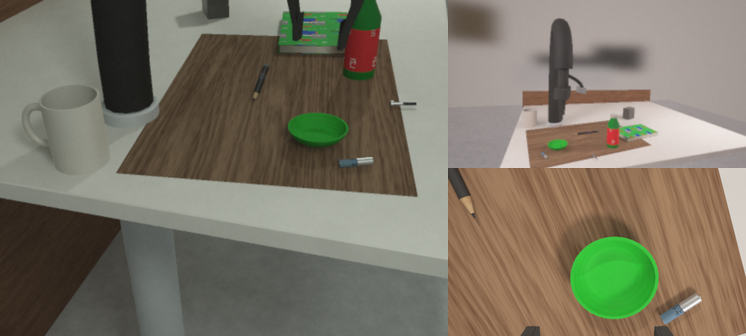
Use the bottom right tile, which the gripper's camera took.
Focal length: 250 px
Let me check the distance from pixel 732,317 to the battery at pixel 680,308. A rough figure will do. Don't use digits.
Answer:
sixty-one millimetres
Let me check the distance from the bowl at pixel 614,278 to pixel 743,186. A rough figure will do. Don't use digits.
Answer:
one hundred forty-seven millimetres
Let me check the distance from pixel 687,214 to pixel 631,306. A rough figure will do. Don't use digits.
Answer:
one hundred three millimetres
